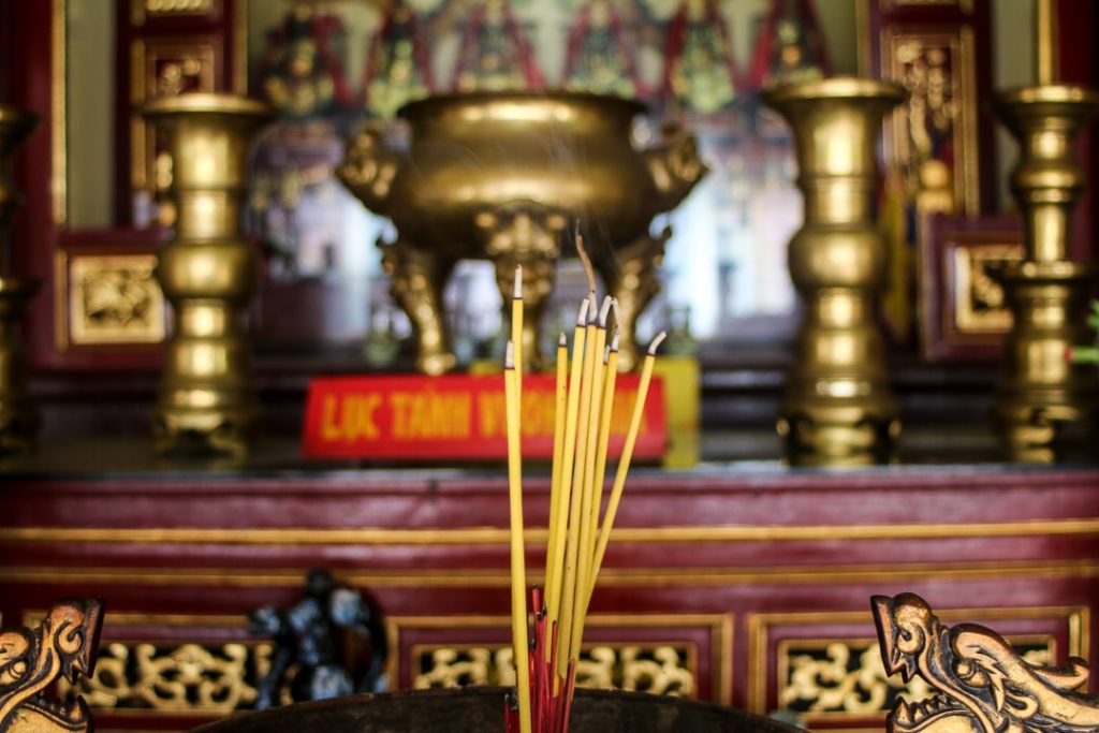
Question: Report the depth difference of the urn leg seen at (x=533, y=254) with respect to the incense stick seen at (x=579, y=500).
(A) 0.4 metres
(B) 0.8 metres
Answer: B

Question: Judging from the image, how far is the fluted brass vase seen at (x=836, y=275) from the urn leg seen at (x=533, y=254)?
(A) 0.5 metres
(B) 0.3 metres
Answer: B

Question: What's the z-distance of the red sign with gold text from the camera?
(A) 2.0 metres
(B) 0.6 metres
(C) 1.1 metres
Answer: A

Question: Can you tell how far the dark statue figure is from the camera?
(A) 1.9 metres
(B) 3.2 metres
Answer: A

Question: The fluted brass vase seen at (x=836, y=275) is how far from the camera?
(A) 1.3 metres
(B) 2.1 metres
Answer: B

